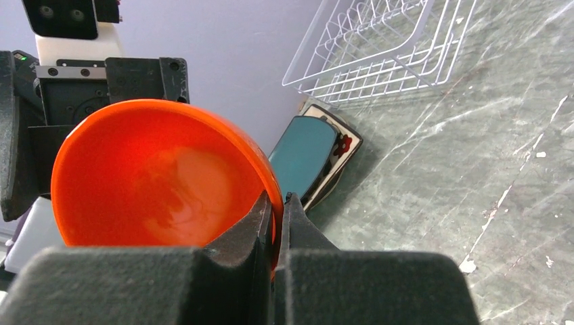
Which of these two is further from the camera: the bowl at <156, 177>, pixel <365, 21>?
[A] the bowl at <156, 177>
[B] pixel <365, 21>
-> B
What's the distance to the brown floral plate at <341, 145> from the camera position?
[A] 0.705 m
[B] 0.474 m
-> B
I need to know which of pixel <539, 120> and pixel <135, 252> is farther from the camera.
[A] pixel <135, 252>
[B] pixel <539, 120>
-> B
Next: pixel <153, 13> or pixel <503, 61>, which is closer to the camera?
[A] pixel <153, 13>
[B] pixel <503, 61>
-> B
